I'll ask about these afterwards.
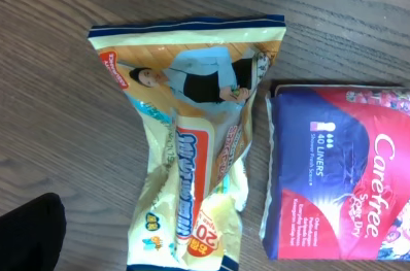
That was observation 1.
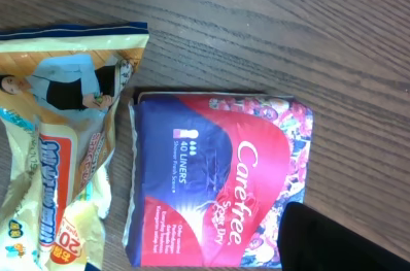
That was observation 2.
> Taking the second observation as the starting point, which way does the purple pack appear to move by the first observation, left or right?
right
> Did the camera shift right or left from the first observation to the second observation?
right
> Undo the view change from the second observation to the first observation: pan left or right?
right
